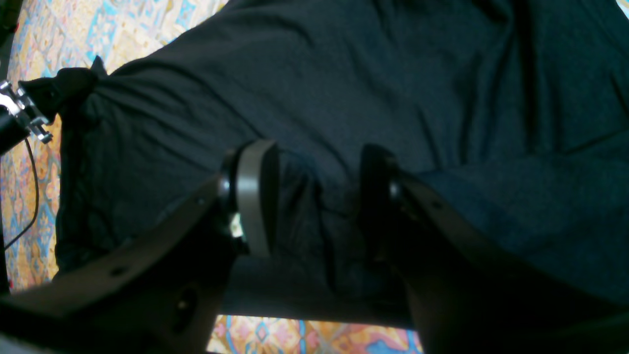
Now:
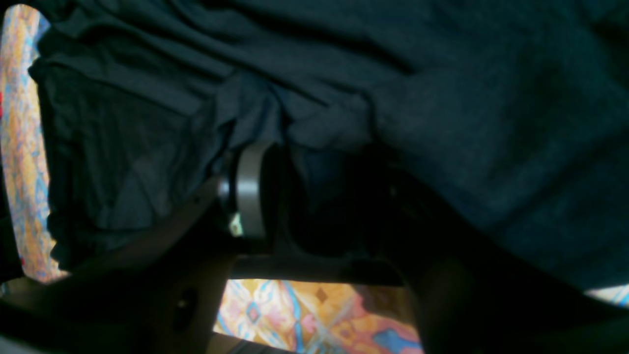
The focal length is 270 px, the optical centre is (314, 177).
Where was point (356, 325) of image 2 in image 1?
[352, 339]
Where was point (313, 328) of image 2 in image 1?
[316, 343]
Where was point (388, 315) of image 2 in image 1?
[378, 329]
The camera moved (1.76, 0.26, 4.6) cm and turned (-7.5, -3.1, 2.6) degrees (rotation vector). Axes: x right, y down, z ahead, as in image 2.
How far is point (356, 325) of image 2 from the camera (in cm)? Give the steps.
Match in image 1: (352, 339)
Lens distortion: small
With the camera's turn undone = (352, 339) rotated by (7.5, 3.1, -2.6) degrees = (370, 293)
Disparity in y = 293 - 325 = -32 px
Pixels from centre = 293 - 177 = 116 px
Depth = (focal length * move down - pixels from centre * move ahead) / disparity = (270 * 0.26 - 116 * 4.6) / (-32) = (70.2 - 533.6) / (-32) = -463.4 / (-32) = 14.5 cm
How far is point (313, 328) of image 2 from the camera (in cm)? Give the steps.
Match in image 1: (316, 343)
Lens distortion: small
With the camera's turn undone = (316, 343) rotated by (7.5, 3.1, -2.6) degrees = (336, 297)
Disparity in y = 297 - 328 = -31 px
Pixels from centre = 297 - 177 = 120 px
Depth = (focal length * move down - pixels from centre * move ahead) / disparity = (270 * 0.26 - 120 * 4.6) / (-31) = (70.2 - 552) / (-31) = -481.8 / (-31) = 15.5 cm
